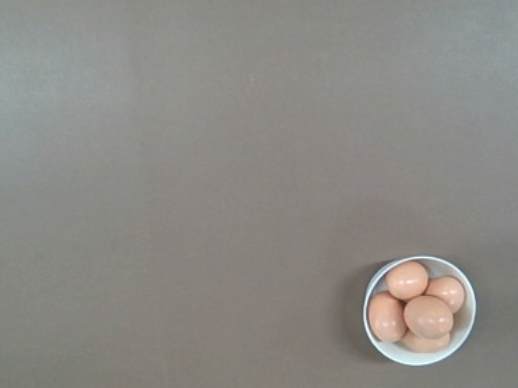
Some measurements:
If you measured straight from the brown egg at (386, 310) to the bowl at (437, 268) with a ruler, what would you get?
0.075 m.
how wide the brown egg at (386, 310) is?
0.036 m.
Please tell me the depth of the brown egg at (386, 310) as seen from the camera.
0.566 m.
